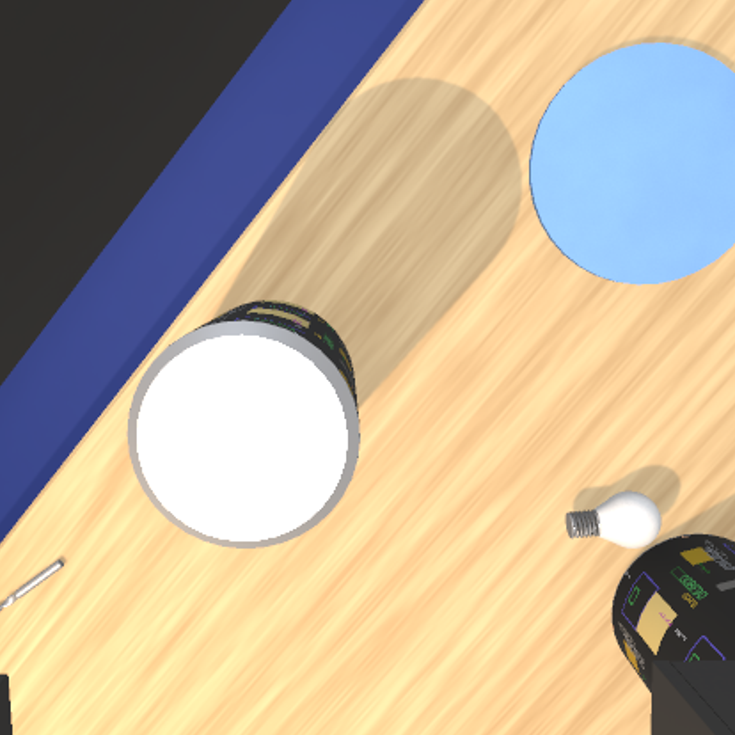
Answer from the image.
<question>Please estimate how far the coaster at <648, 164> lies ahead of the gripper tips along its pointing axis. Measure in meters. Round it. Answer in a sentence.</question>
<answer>The gripper's remaining advance to be level with the coaster at <648, 164> is 0.25 m.</answer>
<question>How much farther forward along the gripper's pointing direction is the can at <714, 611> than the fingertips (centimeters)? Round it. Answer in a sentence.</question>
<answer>Ignoring sideways offset, the can at <714, 611> is ahead of the fingertips along the gripper's pointing direction by 19 cm.</answer>
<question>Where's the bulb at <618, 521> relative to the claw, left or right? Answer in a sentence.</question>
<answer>From the hand's current position, the bulb at <618, 521> is to the right.</answer>
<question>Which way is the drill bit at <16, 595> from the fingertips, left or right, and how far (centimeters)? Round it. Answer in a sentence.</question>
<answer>The lateral offset of the drill bit at <16, 595> from the gripper fingertips is 14 cm to the left.</answer>
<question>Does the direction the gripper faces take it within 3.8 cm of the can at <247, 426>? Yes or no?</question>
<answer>yes</answer>
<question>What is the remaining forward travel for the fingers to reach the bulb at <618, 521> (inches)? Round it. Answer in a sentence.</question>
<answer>The approach depth from the fingertips to the bulb at <618, 521> is about 9 in.</answer>
